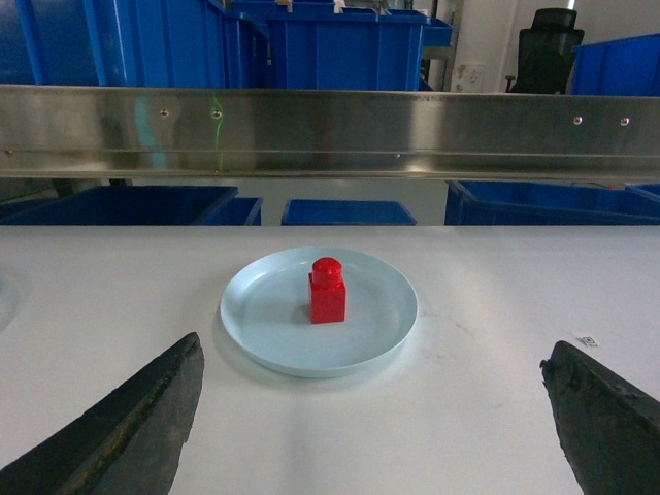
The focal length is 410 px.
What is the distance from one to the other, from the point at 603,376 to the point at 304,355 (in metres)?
0.286

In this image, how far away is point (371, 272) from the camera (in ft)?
1.455

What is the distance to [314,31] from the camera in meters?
0.866

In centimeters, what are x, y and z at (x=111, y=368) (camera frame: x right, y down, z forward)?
(-18.4, 9.2, 33.5)

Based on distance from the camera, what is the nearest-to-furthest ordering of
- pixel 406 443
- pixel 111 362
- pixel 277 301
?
pixel 406 443, pixel 111 362, pixel 277 301

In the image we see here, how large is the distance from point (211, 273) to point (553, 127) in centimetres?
42.2

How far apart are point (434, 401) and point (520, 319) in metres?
0.145

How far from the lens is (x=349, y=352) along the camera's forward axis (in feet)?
1.163

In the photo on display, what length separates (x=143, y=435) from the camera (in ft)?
0.240

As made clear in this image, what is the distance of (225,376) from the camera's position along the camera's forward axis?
33.2 cm

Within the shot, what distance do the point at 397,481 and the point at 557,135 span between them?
419 millimetres

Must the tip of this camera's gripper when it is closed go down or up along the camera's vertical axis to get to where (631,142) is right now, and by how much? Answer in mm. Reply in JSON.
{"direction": "up", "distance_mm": 159}

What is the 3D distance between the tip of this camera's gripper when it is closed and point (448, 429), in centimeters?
23.0

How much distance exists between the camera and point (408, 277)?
459mm

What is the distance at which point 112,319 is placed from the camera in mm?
387

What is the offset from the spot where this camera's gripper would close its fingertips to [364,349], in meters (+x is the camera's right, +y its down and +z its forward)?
(0.014, 0.058, 0.257)

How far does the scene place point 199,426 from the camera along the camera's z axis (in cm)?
29.4

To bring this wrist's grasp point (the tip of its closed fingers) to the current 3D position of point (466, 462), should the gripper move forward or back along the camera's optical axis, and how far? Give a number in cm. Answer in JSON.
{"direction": "forward", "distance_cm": 17.3}

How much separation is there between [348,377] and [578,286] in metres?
0.296

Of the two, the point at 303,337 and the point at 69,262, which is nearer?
the point at 303,337

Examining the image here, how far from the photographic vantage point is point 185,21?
59.2 centimetres

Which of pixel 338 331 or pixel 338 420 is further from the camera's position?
pixel 338 331

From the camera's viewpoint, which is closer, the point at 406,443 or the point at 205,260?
the point at 406,443

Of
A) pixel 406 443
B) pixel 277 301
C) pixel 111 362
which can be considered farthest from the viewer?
pixel 277 301

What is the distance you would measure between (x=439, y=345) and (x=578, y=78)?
1.125 m

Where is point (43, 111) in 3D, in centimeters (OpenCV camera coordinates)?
(-31.4, -15.5, 43.9)

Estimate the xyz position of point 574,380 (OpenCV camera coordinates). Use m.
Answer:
(0.050, 0.026, 0.087)
